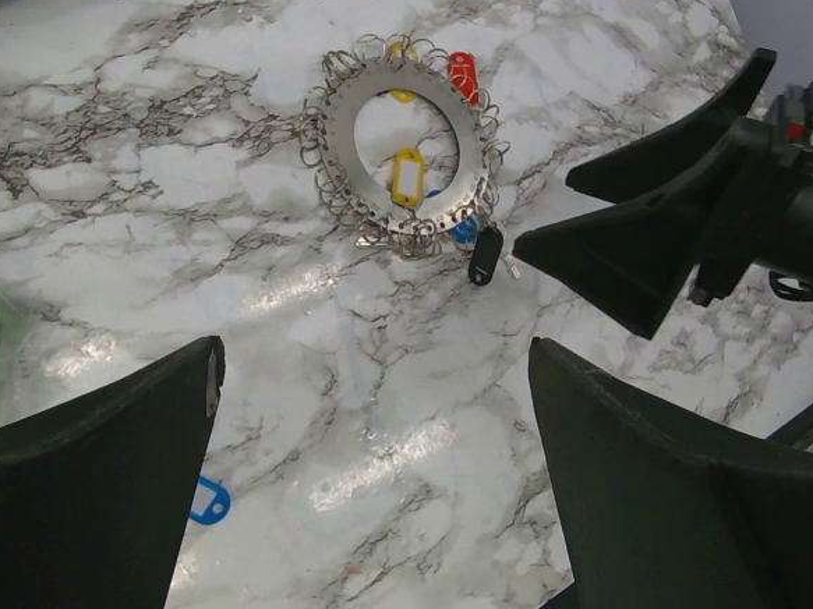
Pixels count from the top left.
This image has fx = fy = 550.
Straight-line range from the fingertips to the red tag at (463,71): 0.35 meters.
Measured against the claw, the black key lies right.
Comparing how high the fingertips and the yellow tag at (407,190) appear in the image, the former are lower.
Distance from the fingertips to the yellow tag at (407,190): 0.26 meters.
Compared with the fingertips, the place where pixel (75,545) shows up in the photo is lower.
